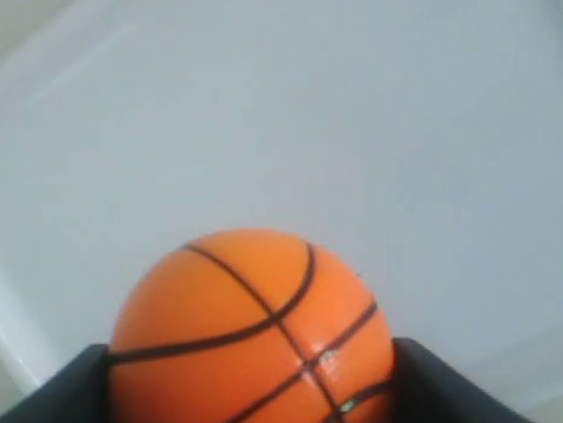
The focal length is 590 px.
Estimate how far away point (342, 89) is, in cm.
19.9
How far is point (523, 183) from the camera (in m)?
0.195
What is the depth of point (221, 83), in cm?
20.7
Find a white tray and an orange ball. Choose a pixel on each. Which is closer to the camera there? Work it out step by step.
White tray: at (427, 134), depth ≈ 19.7 cm
Orange ball: at (253, 343), depth ≈ 9.8 cm
Depths: 9.8 < 19.7
Closer: orange ball
